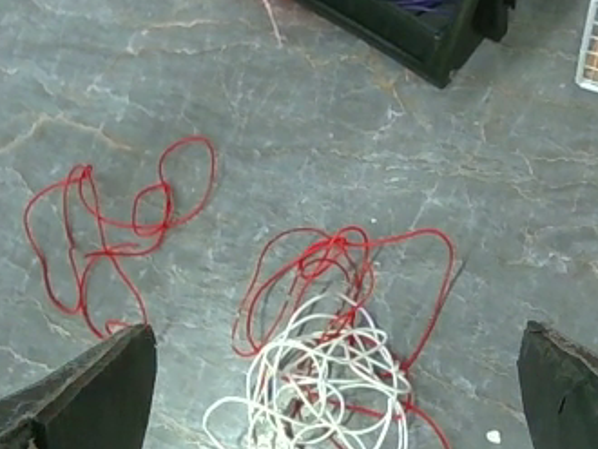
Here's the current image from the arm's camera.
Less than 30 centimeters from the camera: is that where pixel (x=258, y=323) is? no
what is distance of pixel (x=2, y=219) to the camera around 47.8 centimeters
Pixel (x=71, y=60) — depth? around 51.0 centimeters
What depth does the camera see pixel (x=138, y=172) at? around 46.2 centimeters
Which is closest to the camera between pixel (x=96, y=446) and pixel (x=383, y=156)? pixel (x=96, y=446)
